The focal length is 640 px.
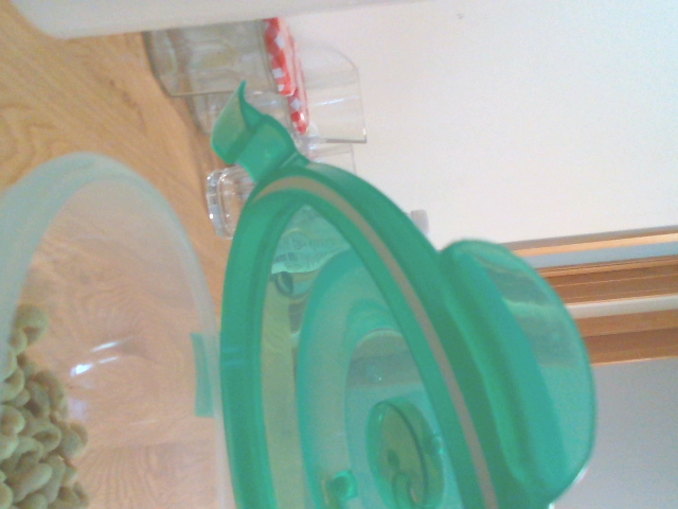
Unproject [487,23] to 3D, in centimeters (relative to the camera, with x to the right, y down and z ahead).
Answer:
(15.9, -24.2, 69.7)

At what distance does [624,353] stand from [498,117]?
979 millimetres

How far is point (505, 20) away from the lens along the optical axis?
0.696 meters

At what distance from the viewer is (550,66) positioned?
2.474 feet

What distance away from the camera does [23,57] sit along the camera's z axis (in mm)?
301

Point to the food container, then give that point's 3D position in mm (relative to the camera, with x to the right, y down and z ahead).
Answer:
[95,340], at (-124, 47, 328)

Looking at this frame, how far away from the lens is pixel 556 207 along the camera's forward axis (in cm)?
99.2

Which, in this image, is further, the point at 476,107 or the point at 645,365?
the point at 645,365

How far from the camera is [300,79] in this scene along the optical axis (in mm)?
559

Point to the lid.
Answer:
(402,351)

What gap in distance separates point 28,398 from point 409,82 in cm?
60.7

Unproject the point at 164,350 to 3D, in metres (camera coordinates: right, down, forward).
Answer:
(-0.114, 0.066, 0.418)

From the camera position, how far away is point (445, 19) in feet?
2.258

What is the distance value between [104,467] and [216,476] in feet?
0.643

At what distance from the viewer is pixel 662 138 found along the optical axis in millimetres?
864

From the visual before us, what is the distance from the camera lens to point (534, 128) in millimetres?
844

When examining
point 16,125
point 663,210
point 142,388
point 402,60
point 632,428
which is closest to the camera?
point 16,125

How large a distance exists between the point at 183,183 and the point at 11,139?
0.764ft

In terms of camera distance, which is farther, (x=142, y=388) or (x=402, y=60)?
(x=402, y=60)
